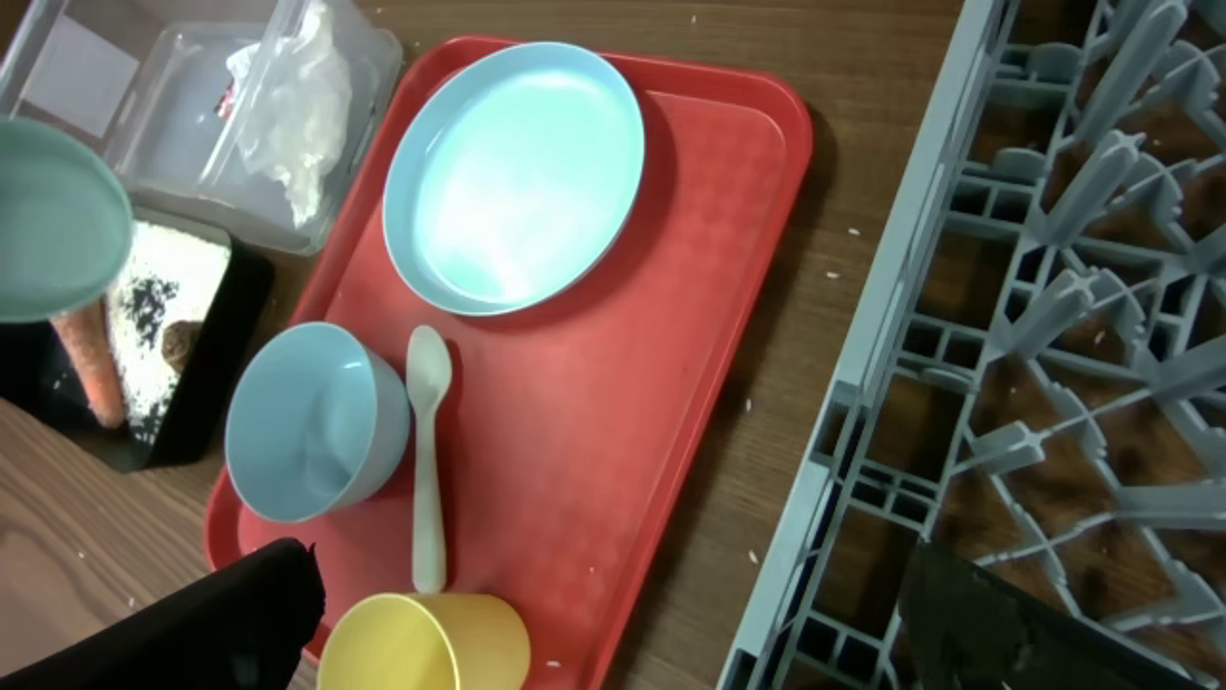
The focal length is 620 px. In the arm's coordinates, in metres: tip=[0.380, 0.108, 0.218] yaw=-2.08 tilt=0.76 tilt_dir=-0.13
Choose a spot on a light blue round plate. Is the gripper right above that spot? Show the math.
Light blue round plate: pixel (518, 165)
Where the gripper would land: (762, 533)
Error right in the picture: about -0.142 m
Error up in the picture: about 0.226 m
Picture right, in the arm's axes = (cos(yaw), sin(yaw)) = (cos(-2.08), sin(-2.08)) = (-0.487, -0.873)
Picture up, in the arm's axes = (-sin(yaw), cos(yaw)) = (0.873, -0.487)
Move = error right * picture right + error up * picture up = -0.142 * (-0.487, -0.873) + 0.226 * (0.873, -0.487) = (0.266, 0.014) m
Target = tip + move = (0.380, 0.108) + (0.266, 0.014) = (0.646, 0.122) m
Distance to move = sqrt(0.266^2 + 0.014^2) = 0.266 m
Lined up (within 0.02 m)? 0.266 >= 0.02, so no
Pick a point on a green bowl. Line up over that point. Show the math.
Green bowl: pixel (66, 207)
Where the gripper would land: (762, 533)
Error right in the picture: about -0.305 m
Error up in the picture: about 0.148 m
Picture right, in the arm's axes = (cos(yaw), sin(yaw)) = (cos(-2.08), sin(-2.08)) = (-0.487, -0.873)
Picture up, in the arm's axes = (-sin(yaw), cos(yaw)) = (0.873, -0.487)
Move = error right * picture right + error up * picture up = -0.305 * (-0.487, -0.873) + 0.148 * (0.873, -0.487) = (0.278, 0.194) m
Target = tip + move = (0.380, 0.108) + (0.278, 0.194) = (0.658, 0.302) m
Distance to move = sqrt(0.278^2 + 0.194^2) = 0.339 m
Lined up before the move (within 0.02 m)? 0.339 >= 0.02, so no
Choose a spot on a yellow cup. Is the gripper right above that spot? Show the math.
Yellow cup: pixel (380, 650)
Where the gripper would land: (762, 533)
Error right in the picture: about -0.175 m
Error up in the picture: about -0.056 m
Picture right, in the arm's axes = (cos(yaw), sin(yaw)) = (cos(-2.08), sin(-2.08)) = (-0.487, -0.873)
Picture up, in the arm's axes = (-sin(yaw), cos(yaw)) = (0.873, -0.487)
Move = error right * picture right + error up * picture up = -0.175 * (-0.487, -0.873) + (-0.056) * (0.873, -0.487) = (0.036, 0.180) m
Target = tip + move = (0.380, 0.108) + (0.036, 0.180) = (0.416, 0.288) m
Distance to move = sqrt(0.036^2 + 0.180^2) = 0.184 m
Lined up (within 0.02 m)? 0.184 >= 0.02, so no
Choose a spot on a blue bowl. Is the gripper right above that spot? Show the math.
Blue bowl: pixel (317, 422)
Where the gripper would land: (762, 533)
Error right in the picture: about -0.286 m
Error up in the picture: about 0.065 m
Picture right, in the arm's axes = (cos(yaw), sin(yaw)) = (cos(-2.08), sin(-2.08)) = (-0.487, -0.873)
Picture up, in the arm's axes = (-sin(yaw), cos(yaw)) = (0.873, -0.487)
Move = error right * picture right + error up * picture up = -0.286 * (-0.487, -0.873) + 0.065 * (0.873, -0.487) = (0.196, 0.218) m
Target = tip + move = (0.380, 0.108) + (0.196, 0.218) = (0.576, 0.326) m
Distance to move = sqrt(0.196^2 + 0.218^2) = 0.293 m
Lined up (within 0.02 m)? 0.293 >= 0.02, so no
